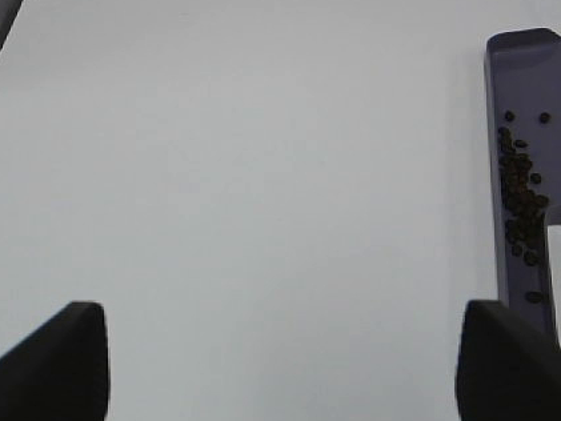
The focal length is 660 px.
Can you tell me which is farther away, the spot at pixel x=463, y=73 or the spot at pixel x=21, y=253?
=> The spot at pixel x=463, y=73
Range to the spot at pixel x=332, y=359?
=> 400 mm
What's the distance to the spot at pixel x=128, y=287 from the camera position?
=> 436 mm
